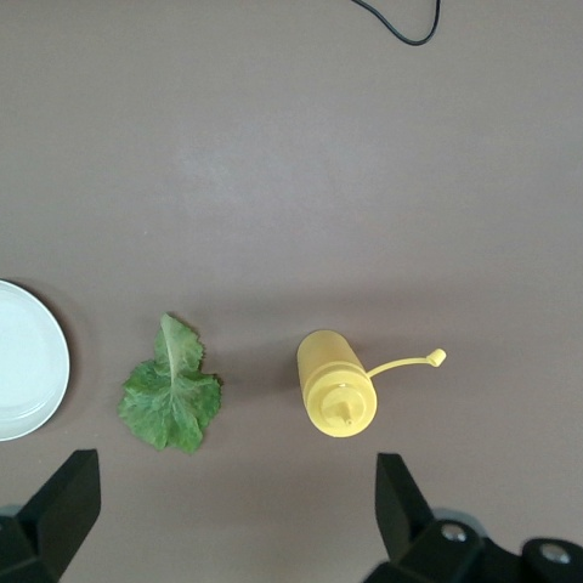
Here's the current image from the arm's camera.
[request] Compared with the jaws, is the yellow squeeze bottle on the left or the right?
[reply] Right.
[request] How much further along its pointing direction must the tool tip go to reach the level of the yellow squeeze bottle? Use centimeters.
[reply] About 22.9 cm.
